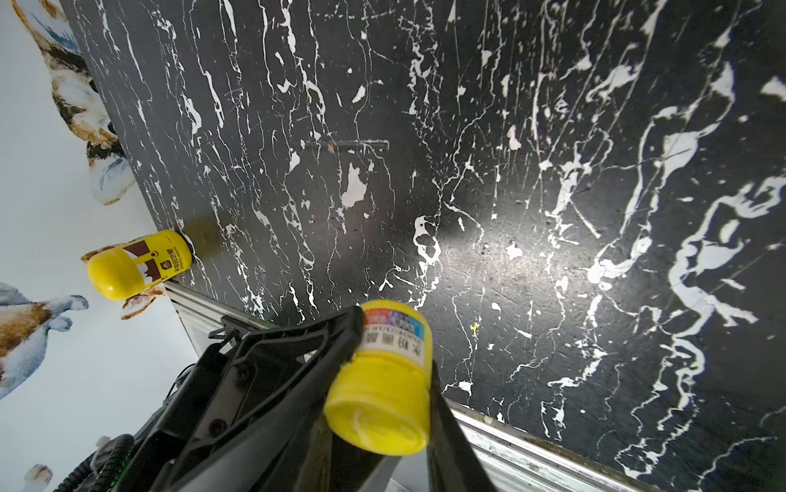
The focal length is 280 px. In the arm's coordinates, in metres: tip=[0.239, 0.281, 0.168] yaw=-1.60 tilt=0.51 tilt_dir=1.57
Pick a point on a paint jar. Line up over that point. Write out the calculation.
Paint jar: at (378, 411)
Spot straight below the gripper: (383, 407)
Error right in the image ≈ 0.004 m
Error up in the image ≈ 0.018 m
Image right, in the arm's axes = (cos(yaw), sin(yaw)) = (cos(-1.60), sin(-1.60)) = (-0.029, -1.000)
Image up, in the arm's axes = (-sin(yaw), cos(yaw)) = (1.000, -0.029)
Move = error right · image right + error up · image up = 0.004 · (-0.029, -1.000) + 0.018 · (1.000, -0.029) = (0.018, -0.005) m
New position = tip + move = (0.239, 0.281) + (0.018, -0.005) = (0.257, 0.276) m
Length of the move = √(0.018² + (-0.005)²) = 0.019 m
Lined up already (within 0.02 m)? 0.019 < 0.02, so yes
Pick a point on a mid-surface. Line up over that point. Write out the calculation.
Mid-surface: at (517, 166)
Spot straight below the gripper: (383, 407)
Error right in the image ≈ 0.015 m
Error up in the image ≈ 0.050 m
Image right, in the arm's axes = (cos(yaw), sin(yaw)) = (cos(-1.60), sin(-1.60)) = (-0.029, -1.000)
Image up, in the arm's axes = (-sin(yaw), cos(yaw)) = (1.000, -0.029)
Move = error right · image right + error up · image up = 0.015 · (-0.029, -1.000) + 0.050 · (1.000, -0.029) = (0.050, -0.016) m
New position = tip + move = (0.239, 0.281) + (0.050, -0.016) = (0.289, 0.265) m
Length of the move = √(0.050² + (-0.016)²) = 0.052 m
Lined up already (within 0.02 m)? 0.052 ≥ 0.02, so no
